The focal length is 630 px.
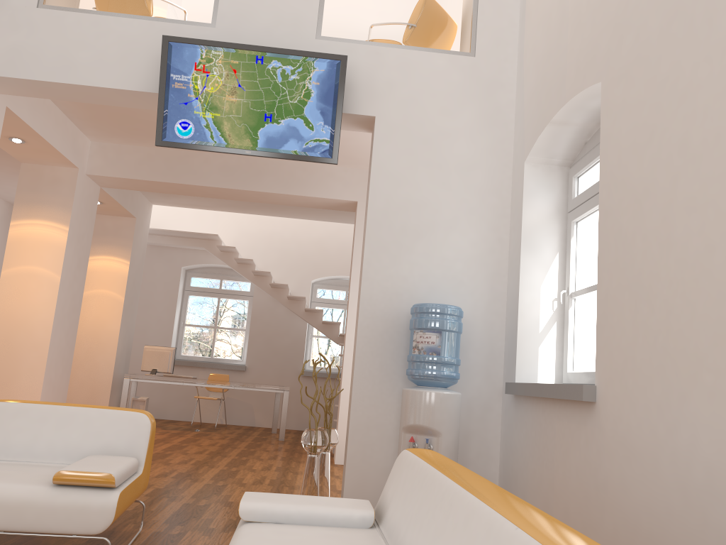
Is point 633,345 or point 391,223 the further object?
point 391,223

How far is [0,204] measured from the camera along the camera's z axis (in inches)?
411

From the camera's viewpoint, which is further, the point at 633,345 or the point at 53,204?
the point at 53,204

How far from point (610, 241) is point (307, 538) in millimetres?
1994

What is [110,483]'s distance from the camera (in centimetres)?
280

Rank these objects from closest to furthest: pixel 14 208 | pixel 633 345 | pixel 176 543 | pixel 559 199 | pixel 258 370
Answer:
pixel 633 345, pixel 176 543, pixel 559 199, pixel 14 208, pixel 258 370

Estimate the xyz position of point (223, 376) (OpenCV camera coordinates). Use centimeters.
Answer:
(-229, 171, 1035)

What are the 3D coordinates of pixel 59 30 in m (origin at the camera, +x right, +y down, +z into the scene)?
(-2.38, -1.90, 4.93)

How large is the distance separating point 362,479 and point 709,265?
9.82 ft

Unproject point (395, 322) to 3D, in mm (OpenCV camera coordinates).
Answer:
(248, 376, 4729)

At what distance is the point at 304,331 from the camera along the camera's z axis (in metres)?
11.0

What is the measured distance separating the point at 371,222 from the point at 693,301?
2796 millimetres

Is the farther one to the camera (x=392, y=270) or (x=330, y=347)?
(x=330, y=347)

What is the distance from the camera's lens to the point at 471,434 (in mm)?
4631

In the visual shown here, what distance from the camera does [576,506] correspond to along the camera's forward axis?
3216 millimetres

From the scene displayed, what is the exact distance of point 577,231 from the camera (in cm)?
449

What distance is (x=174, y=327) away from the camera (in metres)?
11.0

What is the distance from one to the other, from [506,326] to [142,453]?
2711mm

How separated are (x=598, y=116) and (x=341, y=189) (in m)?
3.79

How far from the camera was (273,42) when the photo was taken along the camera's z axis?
16.5 ft

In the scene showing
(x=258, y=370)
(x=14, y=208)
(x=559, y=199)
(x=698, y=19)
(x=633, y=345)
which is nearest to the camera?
(x=698, y=19)

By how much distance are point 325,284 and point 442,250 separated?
6.84 m

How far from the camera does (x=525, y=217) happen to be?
4.61m
